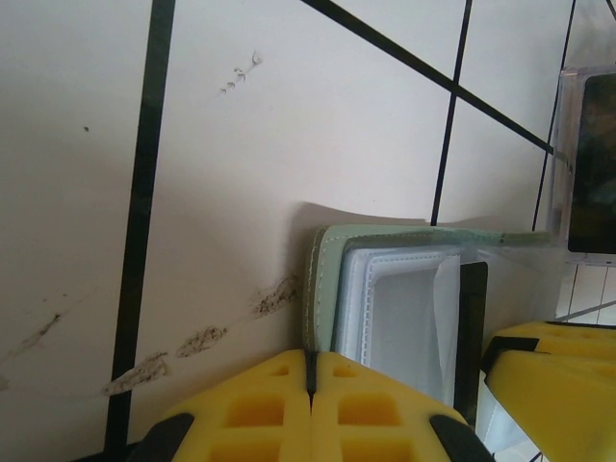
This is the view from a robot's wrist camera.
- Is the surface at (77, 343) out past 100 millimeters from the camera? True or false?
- False
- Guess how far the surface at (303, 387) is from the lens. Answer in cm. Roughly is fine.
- 7 centimeters
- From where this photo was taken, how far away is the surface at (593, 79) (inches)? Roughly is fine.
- 8 inches
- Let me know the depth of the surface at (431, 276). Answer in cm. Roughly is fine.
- 12 centimeters
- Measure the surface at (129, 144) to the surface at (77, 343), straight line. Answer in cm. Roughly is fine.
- 4 centimeters
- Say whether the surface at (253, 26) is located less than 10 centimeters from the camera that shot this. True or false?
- True
